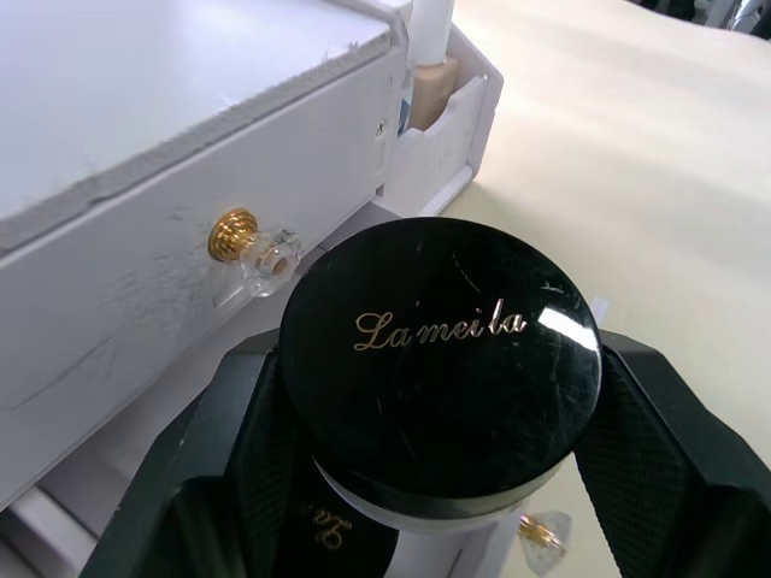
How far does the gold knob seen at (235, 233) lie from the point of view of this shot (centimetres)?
11 centimetres.

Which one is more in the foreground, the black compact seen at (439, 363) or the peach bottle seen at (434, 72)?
The black compact.

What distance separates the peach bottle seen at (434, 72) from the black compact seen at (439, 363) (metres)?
0.19 metres.

